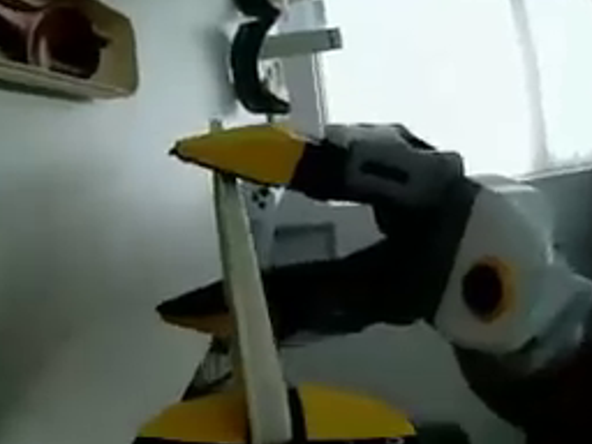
### Of the two, point [82, 183] and point [84, 33], which one is farther back?
Point [82, 183], it's more distant.

### how far away is point [468, 195] from the camera in this shot
Maybe 0.209 m.

### Which is farther from the spot the photo was taken from, point [89, 75] or point [126, 410]?
That would be point [126, 410].

